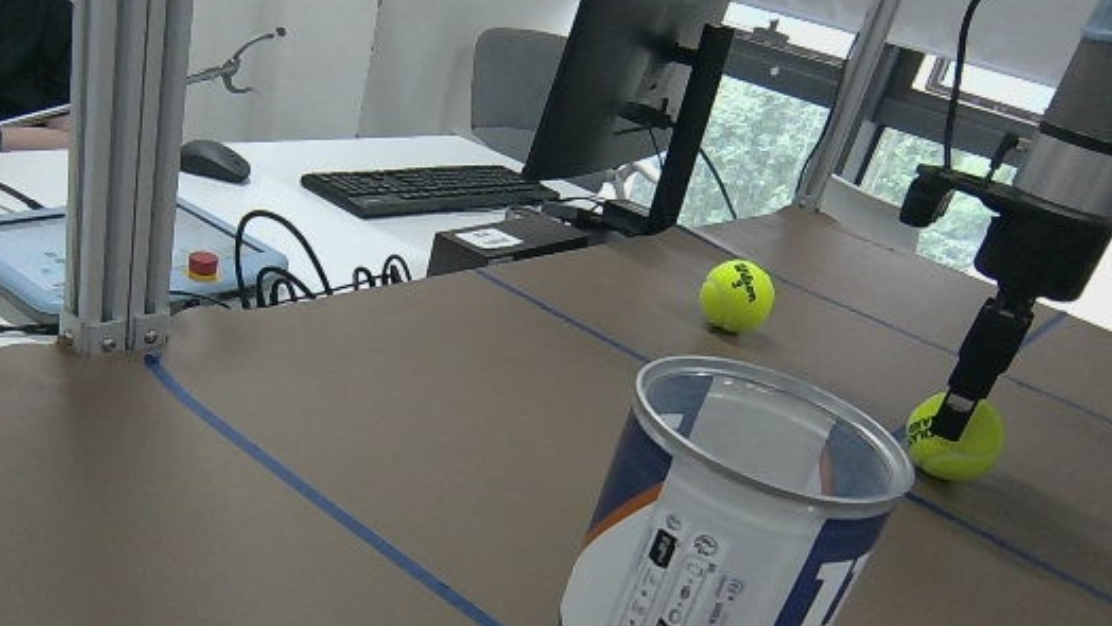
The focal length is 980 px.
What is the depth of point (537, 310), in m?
0.901
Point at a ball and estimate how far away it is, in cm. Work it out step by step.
Position in the image: (739, 289)
Opposite edges: (737, 259), (737, 332)
Size in pixels = 332 - 259 = 73 px
Real size ≈ 6.9 cm
Distance = focal length * real size / size in pixels = 980 * 6.9 / 73 = 92.6 cm
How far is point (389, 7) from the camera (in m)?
2.486
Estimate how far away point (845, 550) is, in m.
0.247
